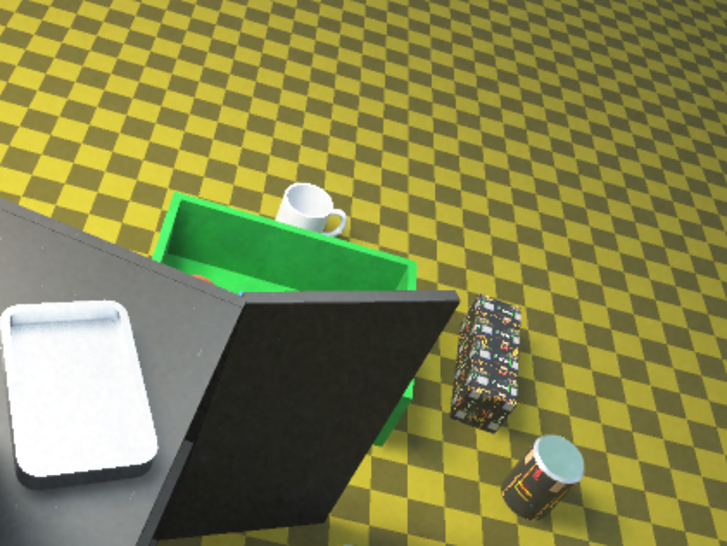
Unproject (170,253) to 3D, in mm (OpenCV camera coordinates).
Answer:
(-300, -31, 1404)

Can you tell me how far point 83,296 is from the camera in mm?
735

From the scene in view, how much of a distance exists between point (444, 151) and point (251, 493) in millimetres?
963

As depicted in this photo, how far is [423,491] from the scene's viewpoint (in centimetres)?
127.1

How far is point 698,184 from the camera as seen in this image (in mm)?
2054

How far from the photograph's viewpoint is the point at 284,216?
145.0cm

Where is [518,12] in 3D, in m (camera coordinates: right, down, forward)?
(0.391, -0.658, 2.349)

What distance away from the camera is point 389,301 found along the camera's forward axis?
848mm

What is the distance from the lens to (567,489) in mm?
1241

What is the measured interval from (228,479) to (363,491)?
270 mm

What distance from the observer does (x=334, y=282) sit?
4.676 feet

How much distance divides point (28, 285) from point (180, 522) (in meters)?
0.451

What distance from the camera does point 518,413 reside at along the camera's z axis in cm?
142.6
